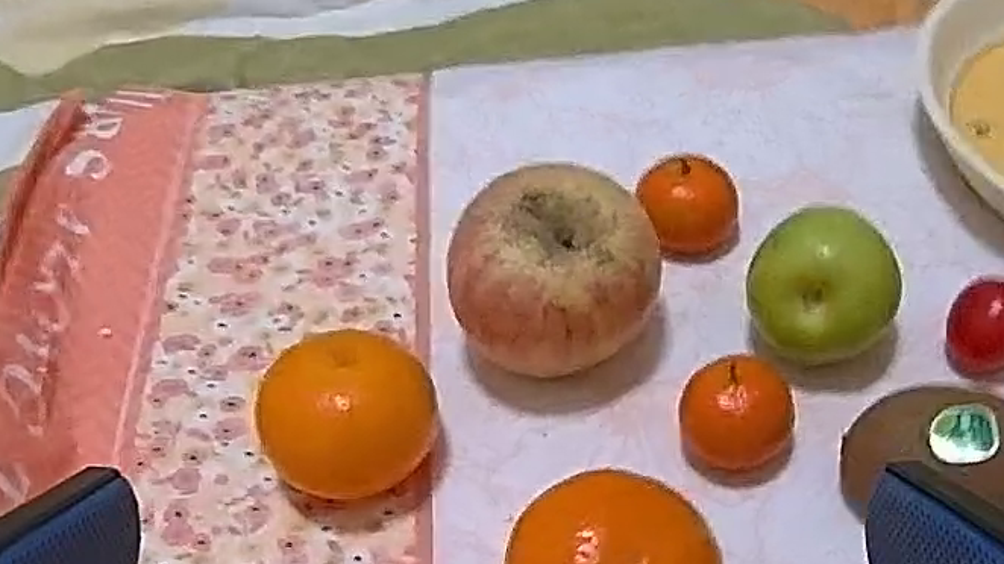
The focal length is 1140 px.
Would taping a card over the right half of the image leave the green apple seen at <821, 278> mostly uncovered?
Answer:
no
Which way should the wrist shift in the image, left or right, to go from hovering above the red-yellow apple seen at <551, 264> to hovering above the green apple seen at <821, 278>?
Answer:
right
